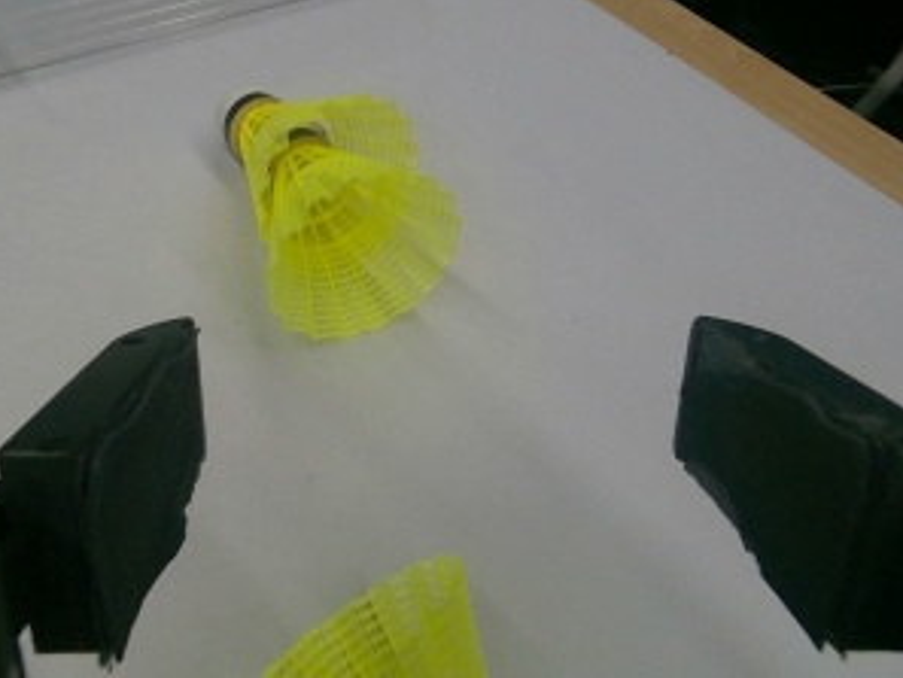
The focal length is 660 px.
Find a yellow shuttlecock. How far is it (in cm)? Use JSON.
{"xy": [357, 217], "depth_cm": 23.8}
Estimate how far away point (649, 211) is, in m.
0.29
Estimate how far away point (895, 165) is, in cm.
37.1
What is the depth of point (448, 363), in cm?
22.6
